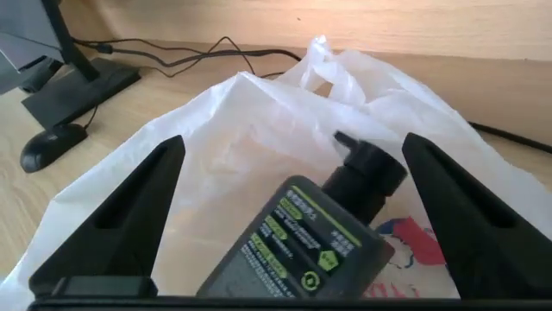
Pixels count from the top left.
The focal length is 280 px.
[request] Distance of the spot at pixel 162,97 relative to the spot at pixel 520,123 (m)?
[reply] 0.522 meters
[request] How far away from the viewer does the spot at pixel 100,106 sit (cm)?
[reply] 54.0 centimeters
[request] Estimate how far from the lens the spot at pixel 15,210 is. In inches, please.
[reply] 14.7 inches
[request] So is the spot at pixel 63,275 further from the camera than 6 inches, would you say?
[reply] no
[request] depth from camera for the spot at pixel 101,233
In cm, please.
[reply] 7.4 centimeters
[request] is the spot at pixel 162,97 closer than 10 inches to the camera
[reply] no
